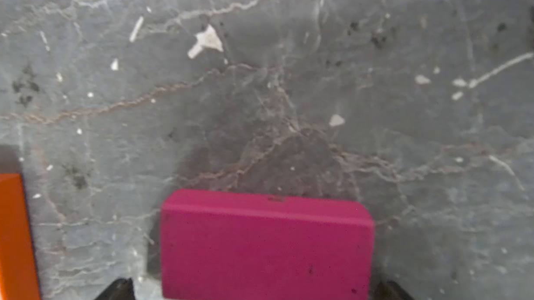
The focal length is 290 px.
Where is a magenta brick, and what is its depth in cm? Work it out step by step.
Location: (273, 252)
Edges: (160, 242), (370, 261)
Size in pixels = √((370 − 160)² + (261 − 242)²) = 211 px
Physical size ≈ 5.9 cm
Distance from the camera = focal length × physical size ÷ size in pixels = 290 × 5.9 ÷ 211 = 8.1 cm
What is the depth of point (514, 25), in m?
0.08
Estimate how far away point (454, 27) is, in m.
0.08
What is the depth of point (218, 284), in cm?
8.5
